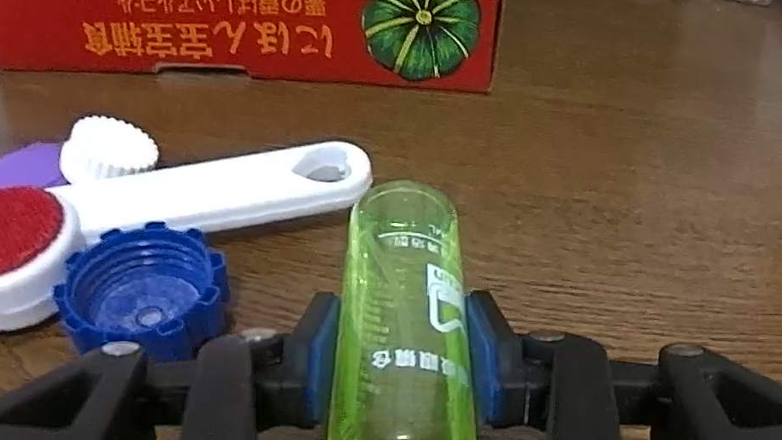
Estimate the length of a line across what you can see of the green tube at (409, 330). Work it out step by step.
Physical size ≈ 2.5 cm
Endpoints: (338, 331), (466, 330)
Size in the image = sqrt((466 - 338)^2 + (331 - 330)^2) = 128 px
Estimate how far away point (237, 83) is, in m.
0.336
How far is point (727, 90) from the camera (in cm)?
34.5
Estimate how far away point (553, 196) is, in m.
0.251
